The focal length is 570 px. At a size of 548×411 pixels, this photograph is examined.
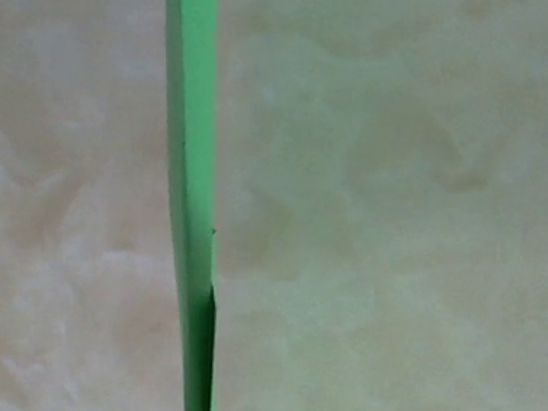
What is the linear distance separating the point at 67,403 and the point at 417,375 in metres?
0.128

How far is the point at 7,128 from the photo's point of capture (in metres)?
0.211

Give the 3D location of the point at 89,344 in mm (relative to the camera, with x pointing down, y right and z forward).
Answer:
(51, -68, 201)

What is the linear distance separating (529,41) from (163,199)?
0.370ft

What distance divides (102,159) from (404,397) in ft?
0.410

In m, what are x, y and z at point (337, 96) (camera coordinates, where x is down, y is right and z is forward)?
(-0.031, 0.018, 0.170)

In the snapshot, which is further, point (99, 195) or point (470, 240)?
point (99, 195)

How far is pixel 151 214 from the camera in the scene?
0.191m

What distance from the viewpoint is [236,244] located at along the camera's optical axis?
18.1 cm

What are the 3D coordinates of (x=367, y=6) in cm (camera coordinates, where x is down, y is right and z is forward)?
(-5.5, 2.5, 16.8)

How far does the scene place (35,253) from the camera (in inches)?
8.20

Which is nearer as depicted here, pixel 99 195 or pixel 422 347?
pixel 422 347

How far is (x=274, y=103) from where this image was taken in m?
0.177

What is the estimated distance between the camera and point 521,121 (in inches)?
6.13

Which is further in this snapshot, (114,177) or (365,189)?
(114,177)

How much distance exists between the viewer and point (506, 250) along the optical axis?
0.157 m

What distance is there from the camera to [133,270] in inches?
7.64

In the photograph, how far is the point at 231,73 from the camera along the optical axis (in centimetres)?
18.1

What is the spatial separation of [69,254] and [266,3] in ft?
0.361

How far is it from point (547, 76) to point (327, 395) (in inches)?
4.10

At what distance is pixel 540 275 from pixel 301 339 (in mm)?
66
